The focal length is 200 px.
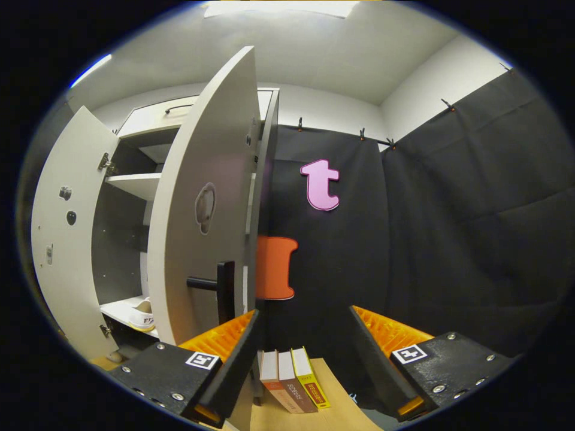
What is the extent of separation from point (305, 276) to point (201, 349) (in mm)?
708

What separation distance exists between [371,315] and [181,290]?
139 mm

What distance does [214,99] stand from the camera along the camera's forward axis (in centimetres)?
13.0

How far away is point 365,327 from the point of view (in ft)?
0.33

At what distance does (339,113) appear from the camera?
1560 mm

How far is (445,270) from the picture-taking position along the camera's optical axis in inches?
18.87

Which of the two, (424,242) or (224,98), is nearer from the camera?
(224,98)

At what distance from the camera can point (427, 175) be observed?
0.64 metres

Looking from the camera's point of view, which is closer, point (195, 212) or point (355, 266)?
point (195, 212)

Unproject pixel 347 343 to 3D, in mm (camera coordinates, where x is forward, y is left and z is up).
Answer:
(642, -256, -651)

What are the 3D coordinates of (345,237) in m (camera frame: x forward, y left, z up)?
(0.784, -0.249, -0.109)

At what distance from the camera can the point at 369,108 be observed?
1639 millimetres

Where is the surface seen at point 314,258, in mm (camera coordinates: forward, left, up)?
(765, -109, -200)

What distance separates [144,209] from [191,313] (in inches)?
27.68

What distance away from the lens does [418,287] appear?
0.57 m

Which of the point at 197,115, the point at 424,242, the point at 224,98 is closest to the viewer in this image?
the point at 197,115

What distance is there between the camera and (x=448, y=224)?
20.09 inches

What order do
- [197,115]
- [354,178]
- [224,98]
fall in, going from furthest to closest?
[354,178]
[224,98]
[197,115]

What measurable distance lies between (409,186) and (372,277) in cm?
49.9

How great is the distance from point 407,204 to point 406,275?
35.4cm

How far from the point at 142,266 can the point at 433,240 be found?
44.46 inches

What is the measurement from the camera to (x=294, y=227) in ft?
2.61
